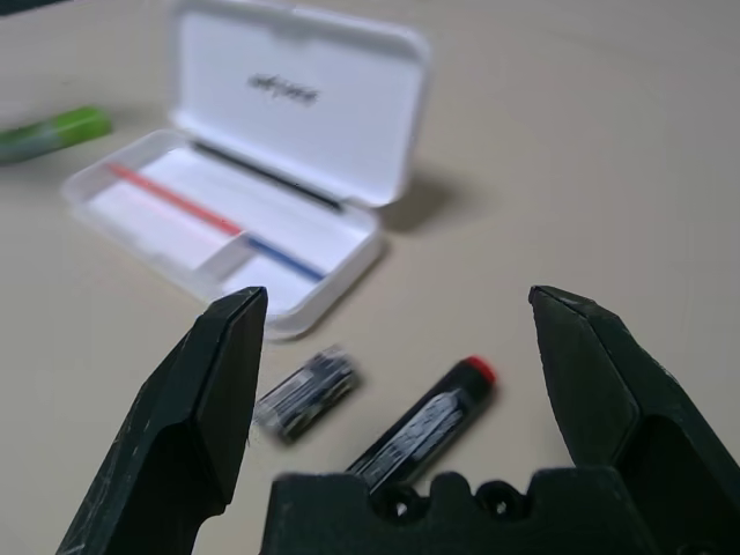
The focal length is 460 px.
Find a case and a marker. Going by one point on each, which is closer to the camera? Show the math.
Case: at (296, 103), depth ~ 26.0 cm
Marker: at (405, 451), depth ~ 16.2 cm
Depths: 16.2 < 26.0
Closer: marker
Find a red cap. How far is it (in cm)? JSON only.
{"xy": [479, 363], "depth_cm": 18.7}
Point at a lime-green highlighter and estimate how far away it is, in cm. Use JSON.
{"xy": [78, 126], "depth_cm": 34.9}
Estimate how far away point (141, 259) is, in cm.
25.6
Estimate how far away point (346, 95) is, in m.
0.238
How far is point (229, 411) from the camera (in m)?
0.090
